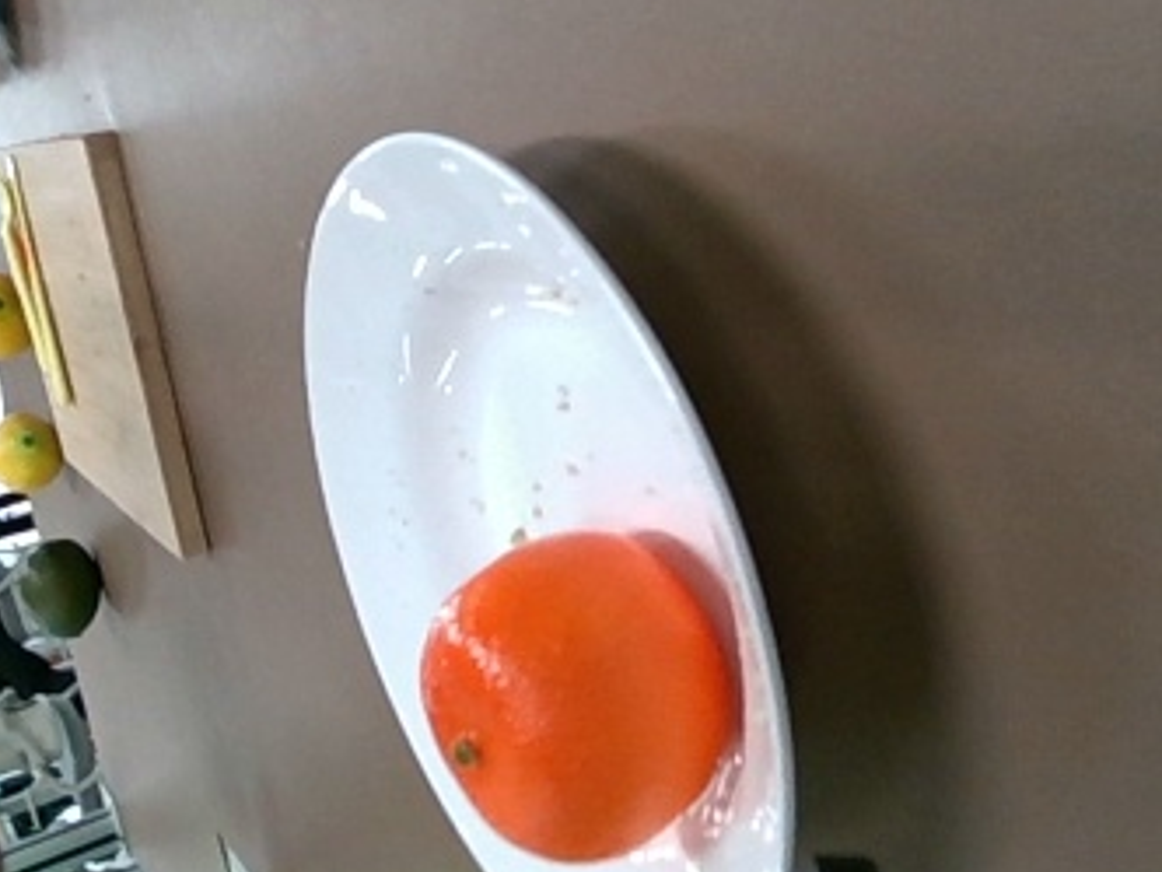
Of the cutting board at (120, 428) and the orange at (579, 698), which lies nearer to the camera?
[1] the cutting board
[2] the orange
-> 2
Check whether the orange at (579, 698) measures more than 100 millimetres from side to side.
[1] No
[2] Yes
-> 1
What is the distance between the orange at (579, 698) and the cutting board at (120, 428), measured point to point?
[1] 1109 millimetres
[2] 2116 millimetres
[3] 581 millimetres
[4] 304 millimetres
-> 3
